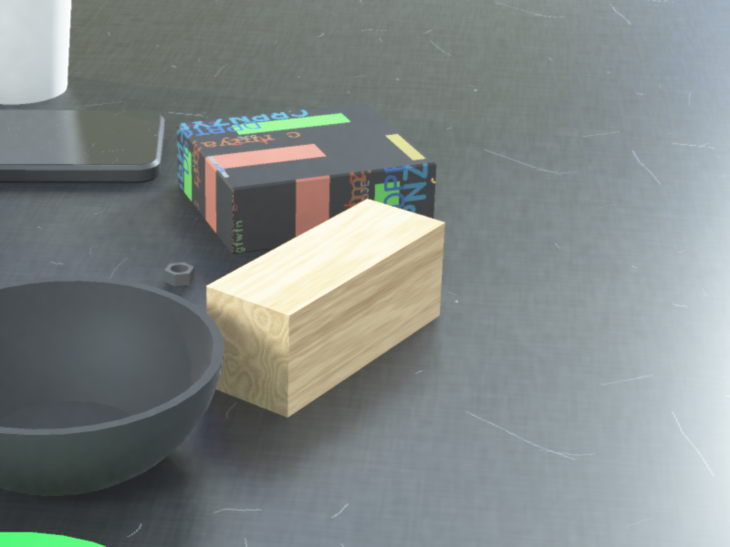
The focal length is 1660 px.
Query: what is distance between the nut at 179,274 and the block at 326,304
Use a full sentence.
Result: As the crow flies, the nut at 179,274 to the block at 326,304 is 4 inches.
Query: At what distance from the camera does the box at 297,171 appear? Use a full sentence.
Result: Looking through the camera, the box at 297,171 is about 25 inches away.
Query: Distance of the bowl at 98,378 from the lens? Use a full sentence.
Result: The image puts the bowl at 98,378 at a depth of 21 inches.
Query: How far off is the nut at 179,274 from whoever took this picture? Use a full sentence.
Result: From the viewpoint of this photo, the nut at 179,274 is 24 inches away.
Query: What's the 3D distance the box at 297,171 to the bowl at 98,378? Use a full sentence.
Result: In the real scene, the box at 297,171 and the bowl at 98,378 are separated by 6 inches, point to point.
